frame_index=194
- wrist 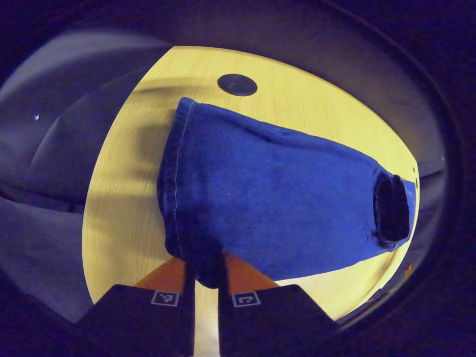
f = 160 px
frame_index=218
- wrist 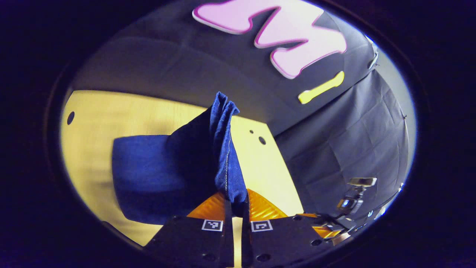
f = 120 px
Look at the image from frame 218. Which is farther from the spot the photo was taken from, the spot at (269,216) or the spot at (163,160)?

The spot at (163,160).

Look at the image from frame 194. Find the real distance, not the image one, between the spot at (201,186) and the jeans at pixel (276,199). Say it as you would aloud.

Seventy-one millimetres.

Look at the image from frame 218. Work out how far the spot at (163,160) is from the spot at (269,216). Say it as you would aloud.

One hundred eighty-seven millimetres.

